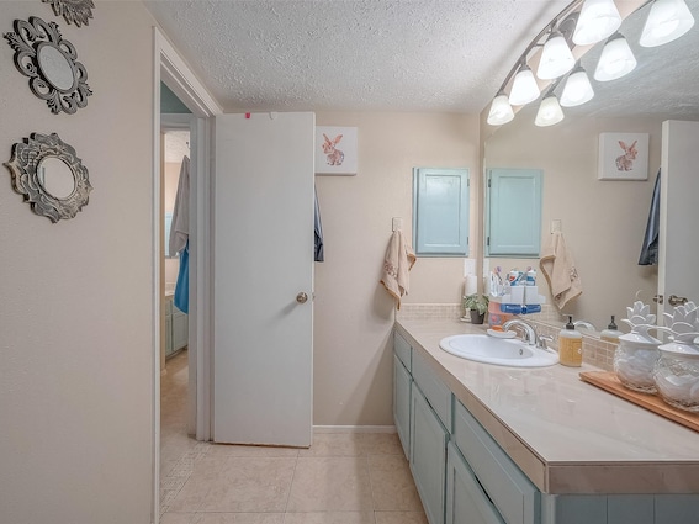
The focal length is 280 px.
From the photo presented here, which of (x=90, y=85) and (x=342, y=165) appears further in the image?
(x=342, y=165)

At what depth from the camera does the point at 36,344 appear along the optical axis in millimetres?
717

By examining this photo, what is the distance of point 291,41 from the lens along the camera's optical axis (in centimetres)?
131

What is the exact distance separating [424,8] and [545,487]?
62.9 inches

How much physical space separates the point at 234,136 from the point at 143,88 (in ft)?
2.21

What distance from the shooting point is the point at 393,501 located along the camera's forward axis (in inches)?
55.7

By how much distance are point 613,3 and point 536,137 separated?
53 centimetres

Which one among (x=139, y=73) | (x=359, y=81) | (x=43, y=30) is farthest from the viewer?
(x=359, y=81)

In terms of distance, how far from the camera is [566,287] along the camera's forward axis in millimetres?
1320

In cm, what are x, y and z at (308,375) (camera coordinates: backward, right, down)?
(-178, -26, 72)

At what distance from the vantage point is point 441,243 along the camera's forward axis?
1.99 m

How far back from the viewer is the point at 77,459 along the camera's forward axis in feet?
2.73

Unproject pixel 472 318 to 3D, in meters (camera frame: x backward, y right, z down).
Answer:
(-1.86, 0.81, 0.37)

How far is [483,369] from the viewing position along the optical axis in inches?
41.6

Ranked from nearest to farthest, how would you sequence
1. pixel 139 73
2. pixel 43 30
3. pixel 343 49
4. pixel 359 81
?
pixel 43 30 → pixel 139 73 → pixel 343 49 → pixel 359 81

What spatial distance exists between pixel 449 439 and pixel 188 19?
2023 mm

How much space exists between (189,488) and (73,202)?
1.52 meters

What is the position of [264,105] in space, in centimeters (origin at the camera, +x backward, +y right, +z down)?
(-187, -58, -106)

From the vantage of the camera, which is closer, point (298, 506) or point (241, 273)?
point (298, 506)

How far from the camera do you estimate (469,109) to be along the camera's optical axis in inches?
75.9

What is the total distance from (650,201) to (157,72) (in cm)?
196

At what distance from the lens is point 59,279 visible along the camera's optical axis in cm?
78

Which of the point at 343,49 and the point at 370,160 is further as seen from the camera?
the point at 370,160
